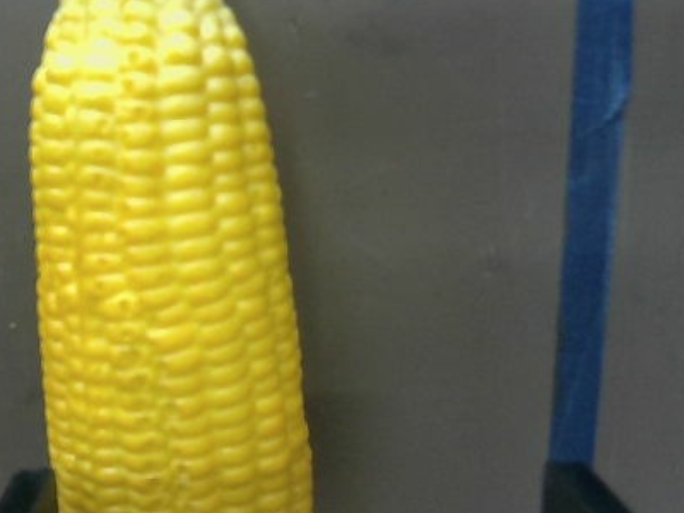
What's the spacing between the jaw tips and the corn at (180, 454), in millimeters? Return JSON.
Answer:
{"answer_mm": 38}
